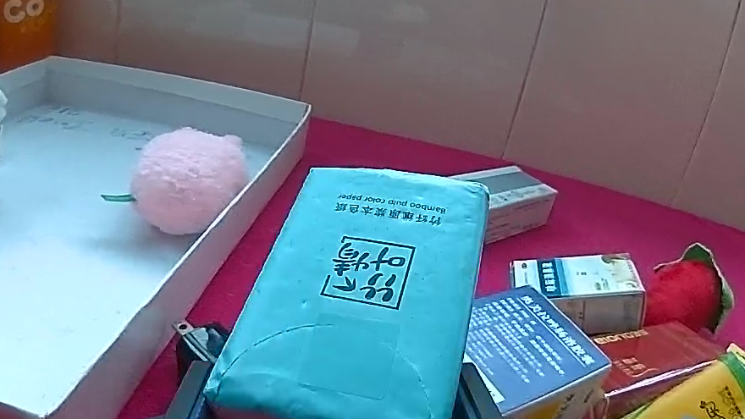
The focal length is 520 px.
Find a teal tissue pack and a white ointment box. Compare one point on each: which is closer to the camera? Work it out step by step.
Teal tissue pack: pixel (344, 350), depth ≈ 10.3 cm
White ointment box: pixel (517, 201), depth ≈ 31.8 cm
Compare the depths: 10.3 < 31.8
Answer: teal tissue pack
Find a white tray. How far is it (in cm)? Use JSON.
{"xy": [24, 323], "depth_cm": 19.7}
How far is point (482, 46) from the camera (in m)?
0.416
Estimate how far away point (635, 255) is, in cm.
35.2
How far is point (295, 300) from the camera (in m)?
0.113
